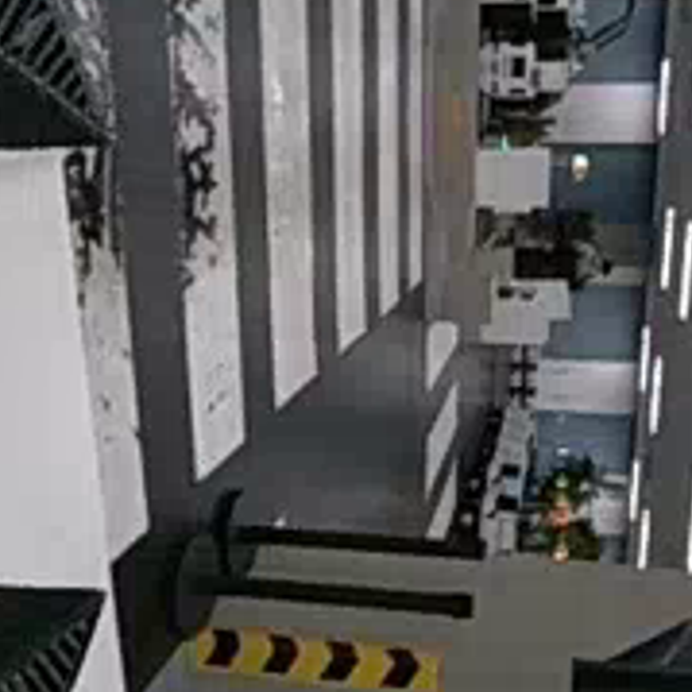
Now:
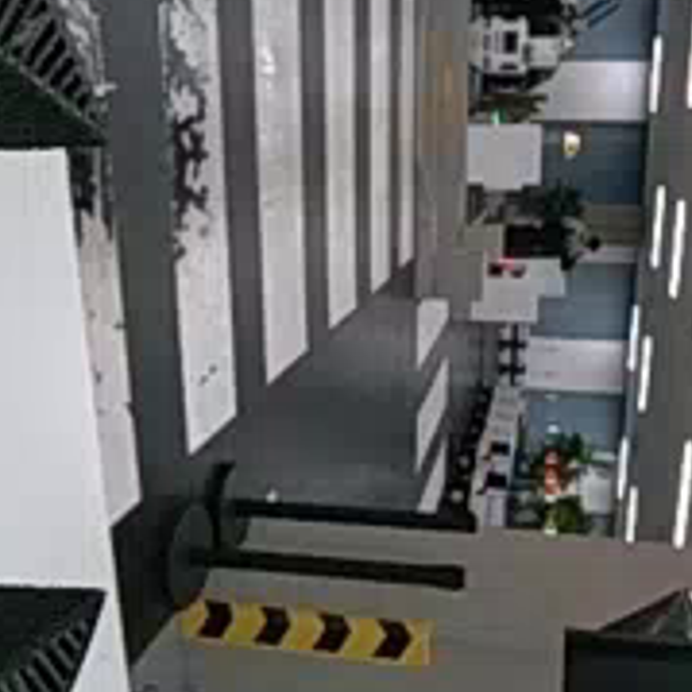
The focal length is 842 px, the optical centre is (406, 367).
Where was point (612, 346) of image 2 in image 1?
[622, 367]
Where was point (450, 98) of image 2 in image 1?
[459, 122]
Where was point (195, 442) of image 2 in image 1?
[203, 469]
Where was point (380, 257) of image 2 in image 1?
[389, 280]
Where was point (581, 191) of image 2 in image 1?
[591, 213]
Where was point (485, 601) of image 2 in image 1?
[493, 629]
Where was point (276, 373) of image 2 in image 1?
[285, 398]
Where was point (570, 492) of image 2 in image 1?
[581, 515]
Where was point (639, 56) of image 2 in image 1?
[648, 78]
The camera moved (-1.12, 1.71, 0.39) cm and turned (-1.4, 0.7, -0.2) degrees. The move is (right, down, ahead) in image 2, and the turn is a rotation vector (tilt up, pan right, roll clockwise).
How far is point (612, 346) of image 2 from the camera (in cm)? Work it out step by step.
Match in image 1: (622, 367)
Lens distortion: small
Corrected for the turn = (622, 367) rotated by (1.4, -0.7, 0.2) degrees = (611, 347)
Parallax in x = 611 - 612 = -1 px, too small to triangulate
Depth by eye ≈ 1357.9 cm
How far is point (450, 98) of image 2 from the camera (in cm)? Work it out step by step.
Match in image 1: (459, 122)
Lens distortion: small
Corrected for the turn = (459, 122) rotated by (1.4, -0.7, 0.2) degrees = (450, 100)
Parallax in y = 100 - 98 = 2 px, too small to triangulate
Depth by eye ≈ 712.7 cm
